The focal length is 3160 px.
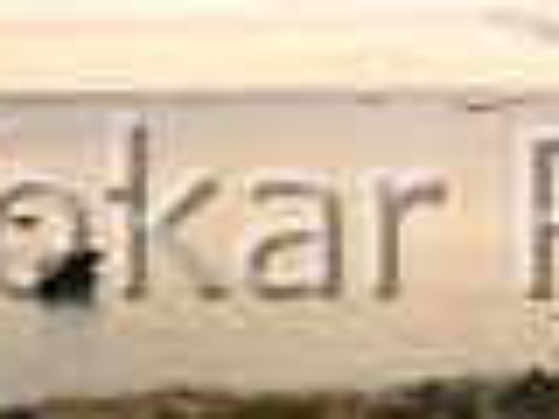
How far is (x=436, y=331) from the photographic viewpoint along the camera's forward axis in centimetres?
6972

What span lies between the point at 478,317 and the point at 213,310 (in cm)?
582

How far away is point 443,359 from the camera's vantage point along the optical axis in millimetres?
63580

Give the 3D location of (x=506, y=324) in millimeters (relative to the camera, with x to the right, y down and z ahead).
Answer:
(4762, 2527, 72814)

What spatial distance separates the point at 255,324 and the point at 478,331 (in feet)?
15.2

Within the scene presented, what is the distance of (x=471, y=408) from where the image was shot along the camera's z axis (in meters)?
47.7

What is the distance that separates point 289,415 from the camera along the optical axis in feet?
107

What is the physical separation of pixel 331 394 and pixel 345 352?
11398mm

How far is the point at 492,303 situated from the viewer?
257 ft

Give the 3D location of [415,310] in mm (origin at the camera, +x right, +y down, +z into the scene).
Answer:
(2931, 2309, 75199)

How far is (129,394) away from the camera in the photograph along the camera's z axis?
175 ft

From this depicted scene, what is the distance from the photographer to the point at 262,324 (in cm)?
7039

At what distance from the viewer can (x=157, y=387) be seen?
55494 millimetres

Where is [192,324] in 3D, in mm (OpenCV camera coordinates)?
(-1945, 2511, 70547)

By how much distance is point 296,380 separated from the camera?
5825 cm
